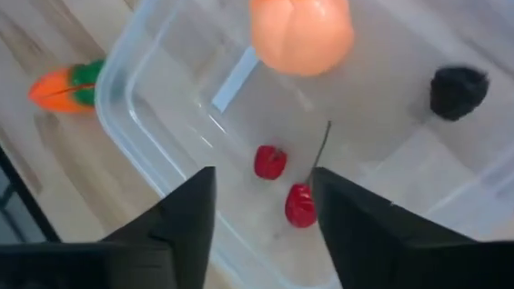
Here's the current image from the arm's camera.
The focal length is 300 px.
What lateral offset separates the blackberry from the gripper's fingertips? right by 9.0 centimeters
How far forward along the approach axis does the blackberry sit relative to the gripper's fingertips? 4.0 centimeters
